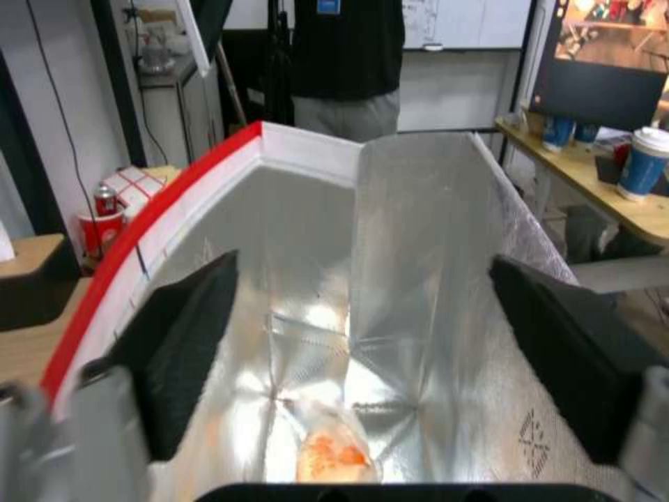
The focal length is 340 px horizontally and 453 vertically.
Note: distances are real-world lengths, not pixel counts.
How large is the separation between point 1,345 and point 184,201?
0.542 metres

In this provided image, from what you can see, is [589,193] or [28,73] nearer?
[28,73]

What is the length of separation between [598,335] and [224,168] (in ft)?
0.810

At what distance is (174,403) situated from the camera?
0.078 meters

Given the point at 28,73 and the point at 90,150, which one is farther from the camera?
the point at 90,150

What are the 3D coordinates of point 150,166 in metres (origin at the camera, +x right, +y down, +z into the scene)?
(-0.708, -0.250, 1.279)

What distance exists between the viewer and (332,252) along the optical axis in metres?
0.346

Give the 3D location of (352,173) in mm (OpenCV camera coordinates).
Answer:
(15, -55, 307)

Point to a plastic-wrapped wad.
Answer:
(333, 453)

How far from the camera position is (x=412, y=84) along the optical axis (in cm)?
272.2

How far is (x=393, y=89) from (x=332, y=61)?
0.750ft

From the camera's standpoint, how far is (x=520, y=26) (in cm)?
256.8

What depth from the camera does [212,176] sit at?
254mm

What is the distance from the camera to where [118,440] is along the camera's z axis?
0.205 ft

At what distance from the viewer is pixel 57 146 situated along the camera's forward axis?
0.863 m

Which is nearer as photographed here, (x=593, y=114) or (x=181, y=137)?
(x=593, y=114)

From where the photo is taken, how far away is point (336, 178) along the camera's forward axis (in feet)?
1.016

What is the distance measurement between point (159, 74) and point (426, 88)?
202.4cm
